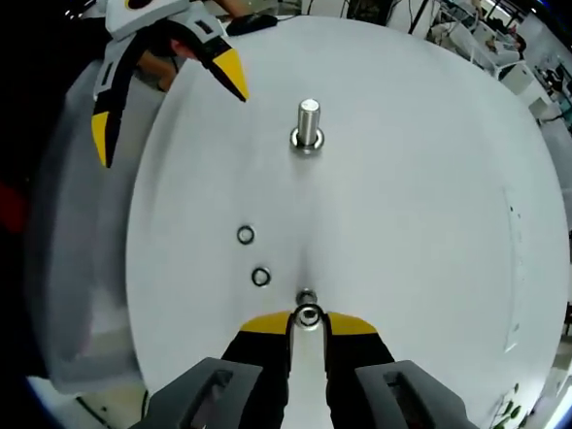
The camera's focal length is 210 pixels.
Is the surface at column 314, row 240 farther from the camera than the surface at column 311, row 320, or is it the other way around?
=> surface at column 314, row 240
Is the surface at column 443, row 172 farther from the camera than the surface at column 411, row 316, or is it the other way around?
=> surface at column 443, row 172
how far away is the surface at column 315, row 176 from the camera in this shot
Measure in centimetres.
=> 21.1
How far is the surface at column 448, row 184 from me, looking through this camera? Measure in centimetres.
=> 20.4
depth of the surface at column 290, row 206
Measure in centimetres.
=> 20.5
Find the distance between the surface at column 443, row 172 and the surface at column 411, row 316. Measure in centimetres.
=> 18.6
